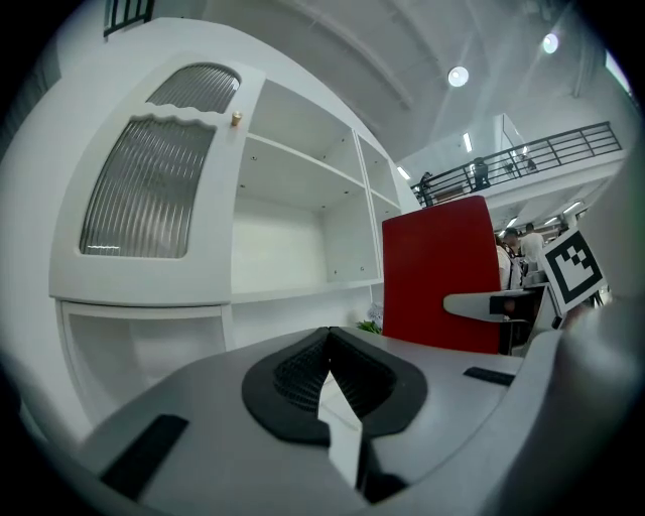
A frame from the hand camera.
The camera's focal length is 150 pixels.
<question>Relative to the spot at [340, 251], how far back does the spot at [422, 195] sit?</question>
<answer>125.2 inches</answer>
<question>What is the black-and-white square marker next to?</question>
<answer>It is to the right of the flat red object.</answer>
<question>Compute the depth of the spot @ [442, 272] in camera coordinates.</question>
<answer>6.8 inches</answer>
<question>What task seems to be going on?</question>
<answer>A flat red object seems to be held near a white shelf unit, perhaps to be put on it.</answer>
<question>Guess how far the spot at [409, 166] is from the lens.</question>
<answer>158.8 inches</answer>
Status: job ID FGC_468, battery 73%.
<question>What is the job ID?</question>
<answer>The job ID is FGC_468.</answer>
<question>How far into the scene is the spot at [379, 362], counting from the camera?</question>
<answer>2.5 inches</answer>
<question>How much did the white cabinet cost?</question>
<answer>Can't tell from a photo.</answer>
